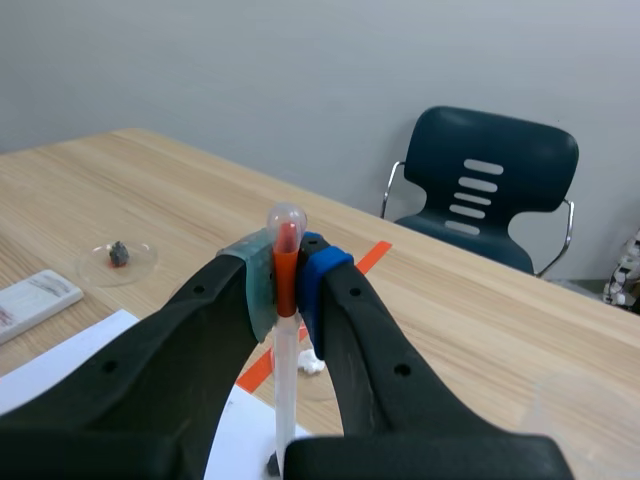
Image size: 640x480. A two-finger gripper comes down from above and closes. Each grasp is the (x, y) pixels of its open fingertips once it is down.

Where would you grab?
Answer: [[101, 261], [137, 254]]

